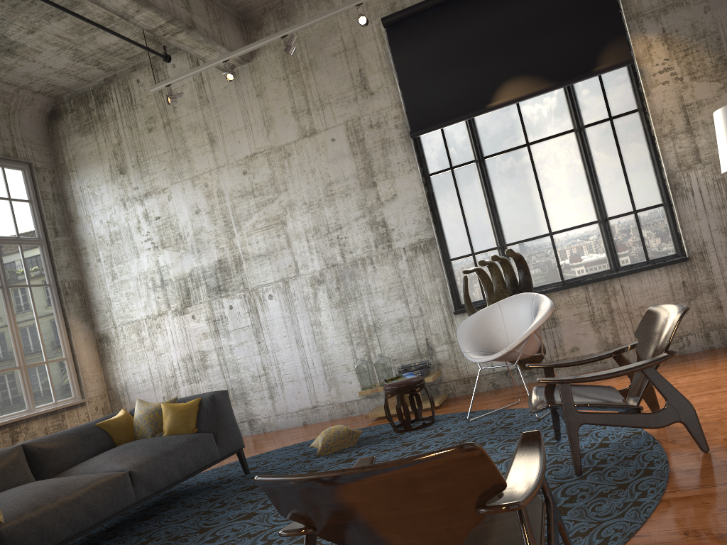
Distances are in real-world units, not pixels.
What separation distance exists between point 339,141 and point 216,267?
2338 millimetres

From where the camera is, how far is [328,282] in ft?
25.7

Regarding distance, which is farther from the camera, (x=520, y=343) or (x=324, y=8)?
(x=324, y=8)

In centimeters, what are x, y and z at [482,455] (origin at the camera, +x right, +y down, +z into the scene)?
(32, 44, 171)

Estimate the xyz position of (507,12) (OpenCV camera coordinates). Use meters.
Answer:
(1.59, -3.09, 6.93)

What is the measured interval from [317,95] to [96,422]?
4.56m

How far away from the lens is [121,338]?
8909 mm

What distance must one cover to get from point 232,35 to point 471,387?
5144 mm

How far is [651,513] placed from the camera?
2853mm

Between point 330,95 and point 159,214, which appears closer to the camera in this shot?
point 330,95

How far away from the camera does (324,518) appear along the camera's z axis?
194 cm

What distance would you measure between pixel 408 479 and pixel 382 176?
6089mm

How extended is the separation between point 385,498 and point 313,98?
6708 millimetres

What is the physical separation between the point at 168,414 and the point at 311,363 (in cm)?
266

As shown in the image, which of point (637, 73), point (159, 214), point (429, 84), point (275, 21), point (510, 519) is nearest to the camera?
point (510, 519)

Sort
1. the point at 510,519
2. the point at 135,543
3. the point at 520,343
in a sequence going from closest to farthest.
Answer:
the point at 510,519, the point at 135,543, the point at 520,343

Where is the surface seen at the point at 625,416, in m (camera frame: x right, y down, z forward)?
(1.48, 0.70, 3.56)

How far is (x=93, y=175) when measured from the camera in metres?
8.93

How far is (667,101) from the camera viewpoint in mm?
6480

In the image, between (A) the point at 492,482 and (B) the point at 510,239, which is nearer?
(A) the point at 492,482

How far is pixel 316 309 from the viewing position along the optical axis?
7.89 meters

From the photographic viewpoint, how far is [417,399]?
6411 millimetres

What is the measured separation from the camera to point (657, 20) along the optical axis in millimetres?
6475
